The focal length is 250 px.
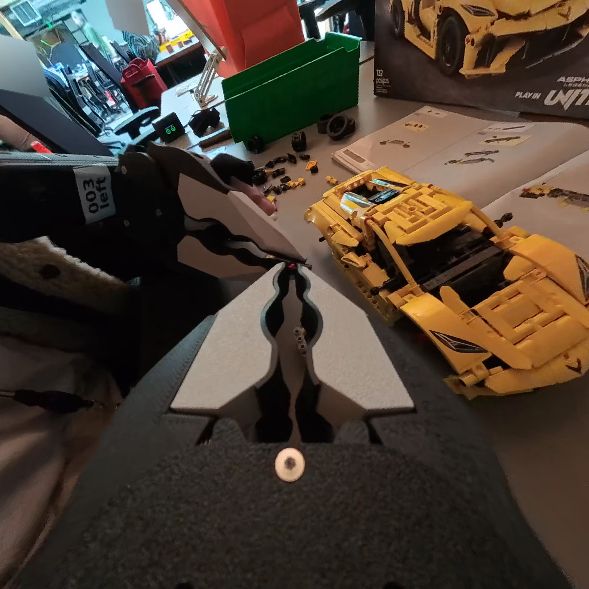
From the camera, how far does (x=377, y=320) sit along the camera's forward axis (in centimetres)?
9.3

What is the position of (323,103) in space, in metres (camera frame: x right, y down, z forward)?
(0.061, -0.402, 0.520)

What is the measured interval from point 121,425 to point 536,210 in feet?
1.133

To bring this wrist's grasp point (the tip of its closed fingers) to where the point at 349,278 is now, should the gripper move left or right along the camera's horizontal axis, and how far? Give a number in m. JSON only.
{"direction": "right", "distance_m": 0.059}

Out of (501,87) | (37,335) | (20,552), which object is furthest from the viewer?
(501,87)

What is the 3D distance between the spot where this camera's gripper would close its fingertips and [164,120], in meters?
0.879

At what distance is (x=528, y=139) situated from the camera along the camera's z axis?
291 millimetres

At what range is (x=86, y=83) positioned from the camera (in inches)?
155.96

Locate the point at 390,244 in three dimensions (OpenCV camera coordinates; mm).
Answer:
(77, -40, 197)

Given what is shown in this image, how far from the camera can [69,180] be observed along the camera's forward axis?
0.157 metres

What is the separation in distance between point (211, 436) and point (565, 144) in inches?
16.89

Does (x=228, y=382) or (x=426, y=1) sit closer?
(x=228, y=382)

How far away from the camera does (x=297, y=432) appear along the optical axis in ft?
0.638

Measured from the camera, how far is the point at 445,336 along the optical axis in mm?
159

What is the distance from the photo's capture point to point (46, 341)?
0.259 meters

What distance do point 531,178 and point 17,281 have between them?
51.2 cm

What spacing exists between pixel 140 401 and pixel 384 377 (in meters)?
0.067

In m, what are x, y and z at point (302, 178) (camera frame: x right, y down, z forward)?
(0.013, -0.193, 0.409)

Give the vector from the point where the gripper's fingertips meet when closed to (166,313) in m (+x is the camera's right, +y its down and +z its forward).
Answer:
(-0.145, 0.037, 0.130)

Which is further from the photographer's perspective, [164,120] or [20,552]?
[164,120]

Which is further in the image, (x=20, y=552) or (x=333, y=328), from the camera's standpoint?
(x=20, y=552)

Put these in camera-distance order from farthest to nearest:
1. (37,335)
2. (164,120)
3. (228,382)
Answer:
(164,120), (37,335), (228,382)

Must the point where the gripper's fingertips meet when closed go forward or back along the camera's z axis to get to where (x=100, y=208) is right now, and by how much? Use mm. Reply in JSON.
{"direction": "forward", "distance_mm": 34}

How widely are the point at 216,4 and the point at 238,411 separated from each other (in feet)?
3.887

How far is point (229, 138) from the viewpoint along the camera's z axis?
2.137 feet

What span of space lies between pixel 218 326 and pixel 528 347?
183mm

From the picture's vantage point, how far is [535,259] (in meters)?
0.175
